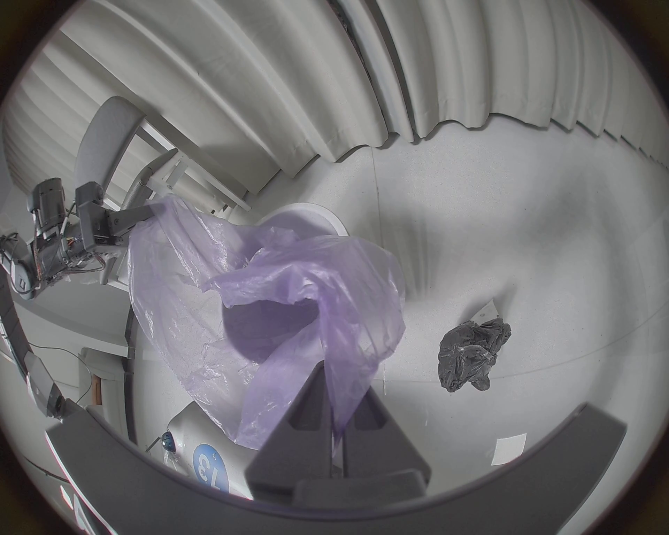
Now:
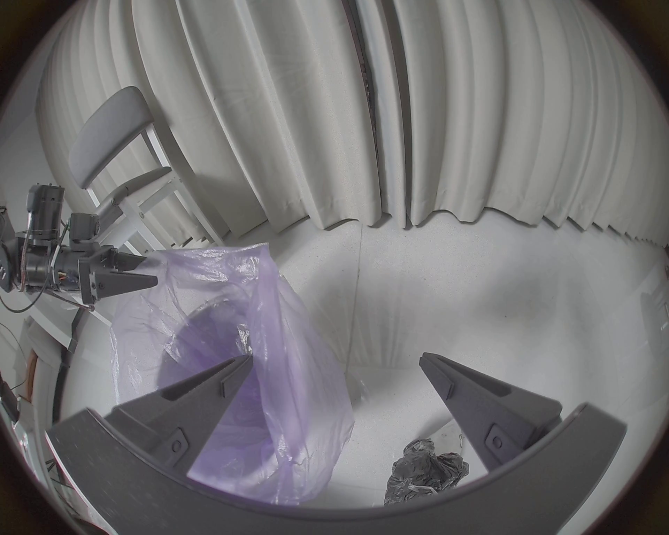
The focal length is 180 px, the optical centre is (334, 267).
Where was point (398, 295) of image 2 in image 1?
[418, 202]
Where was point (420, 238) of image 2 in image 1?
[430, 150]
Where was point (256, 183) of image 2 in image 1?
[261, 136]
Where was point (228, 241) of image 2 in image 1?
[249, 201]
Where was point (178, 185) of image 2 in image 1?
[188, 161]
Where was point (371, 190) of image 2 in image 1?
[373, 112]
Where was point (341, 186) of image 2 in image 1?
[343, 116]
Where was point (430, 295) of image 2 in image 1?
[449, 197]
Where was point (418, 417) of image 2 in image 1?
[456, 306]
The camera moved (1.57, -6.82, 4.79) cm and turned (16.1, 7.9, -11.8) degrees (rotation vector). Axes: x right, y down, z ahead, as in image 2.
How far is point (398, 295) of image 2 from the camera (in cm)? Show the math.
In image 1: (418, 202)
Lens distortion: too large to triangulate
Estimated depth ≈ 43.0 cm
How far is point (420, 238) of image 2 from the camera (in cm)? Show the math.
In image 1: (430, 150)
Lens distortion: too large to triangulate
Estimated depth ≈ 53.6 cm
